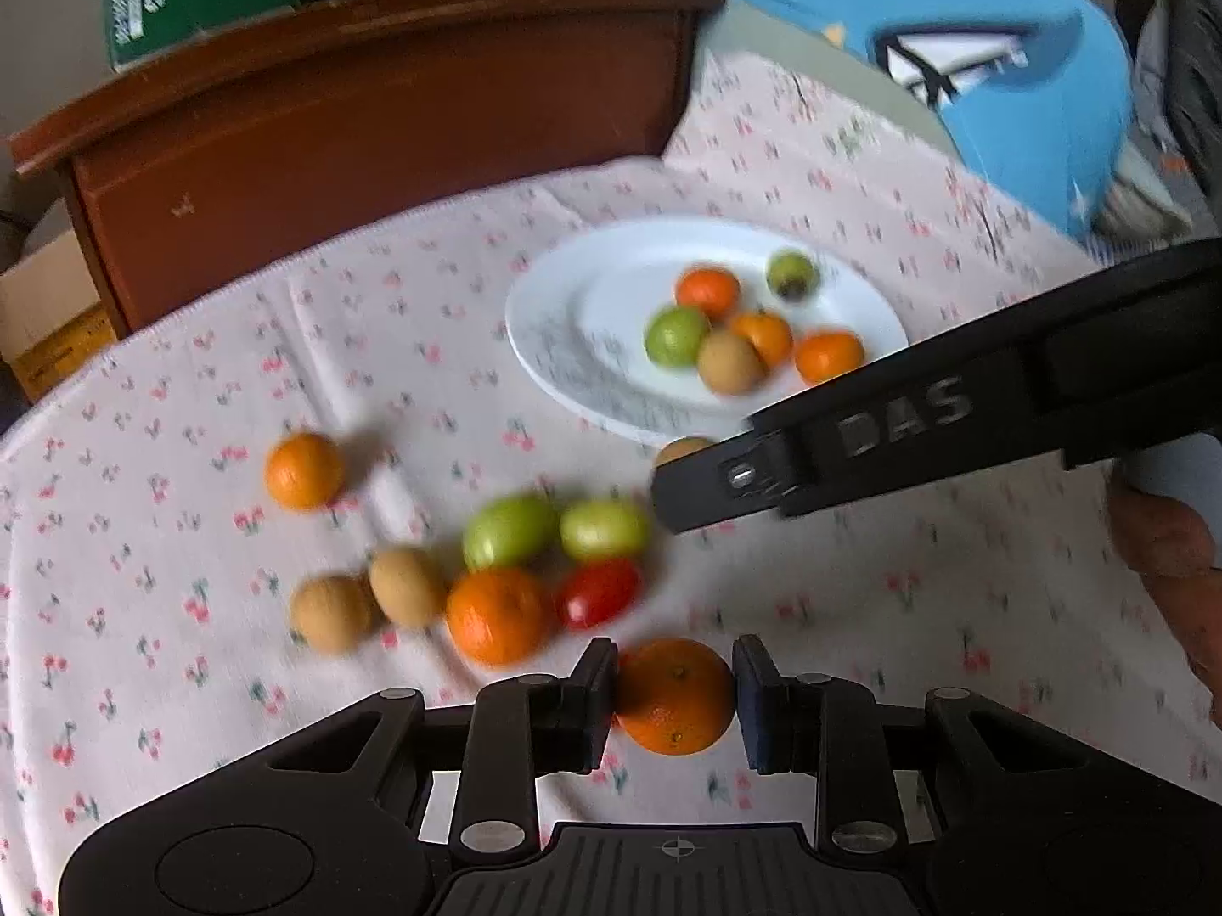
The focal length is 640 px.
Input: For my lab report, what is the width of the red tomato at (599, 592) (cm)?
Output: 2.7 centimetres
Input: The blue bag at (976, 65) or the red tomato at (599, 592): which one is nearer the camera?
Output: the red tomato
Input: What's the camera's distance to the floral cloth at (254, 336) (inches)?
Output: 11.4 inches
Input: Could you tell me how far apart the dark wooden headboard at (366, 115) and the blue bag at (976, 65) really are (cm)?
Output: 36.3 centimetres
